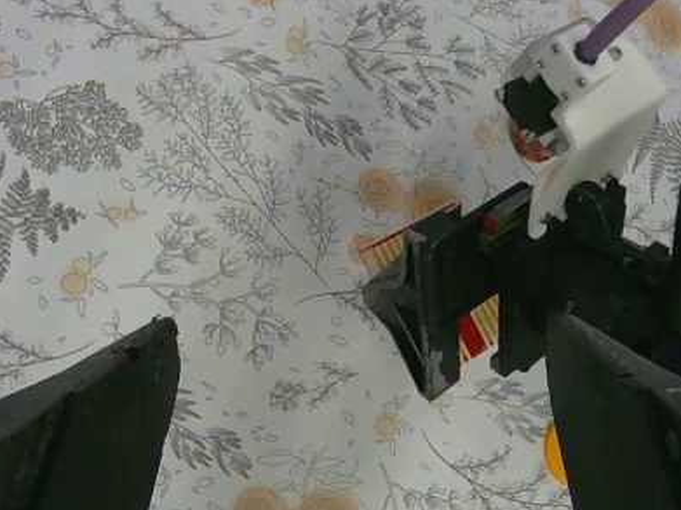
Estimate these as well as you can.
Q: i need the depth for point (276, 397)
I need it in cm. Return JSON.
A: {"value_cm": 39.1}
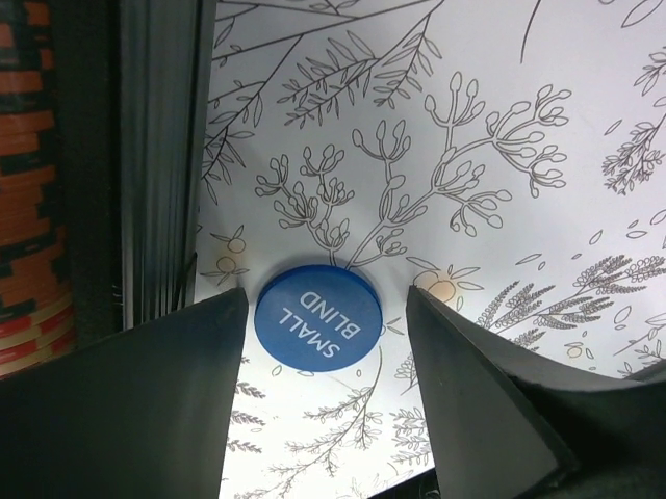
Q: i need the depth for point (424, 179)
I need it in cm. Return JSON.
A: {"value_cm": 13.3}
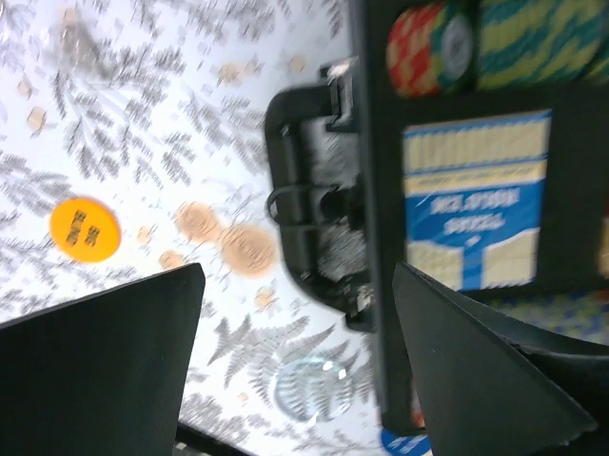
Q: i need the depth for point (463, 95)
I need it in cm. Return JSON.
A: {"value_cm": 17.5}
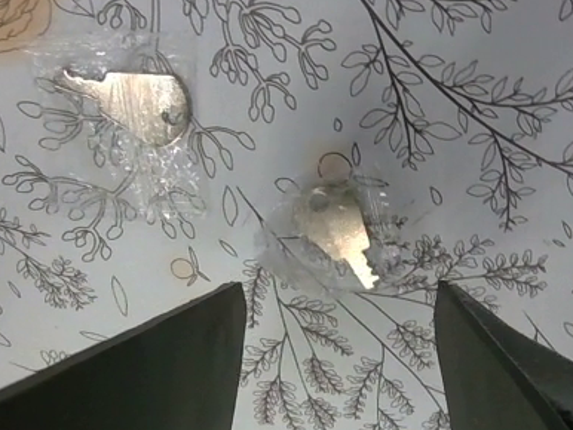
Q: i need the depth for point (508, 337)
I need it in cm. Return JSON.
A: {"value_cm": 10.0}
